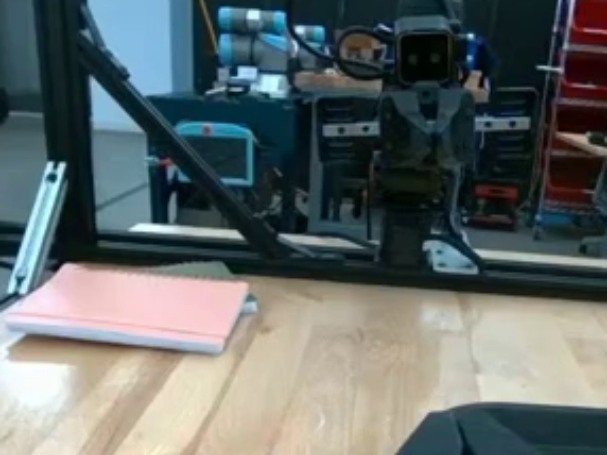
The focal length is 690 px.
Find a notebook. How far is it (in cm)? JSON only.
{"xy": [100, 305], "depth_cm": 58.8}
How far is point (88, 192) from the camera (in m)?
0.723
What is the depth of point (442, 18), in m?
0.560
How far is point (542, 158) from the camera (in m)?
3.672
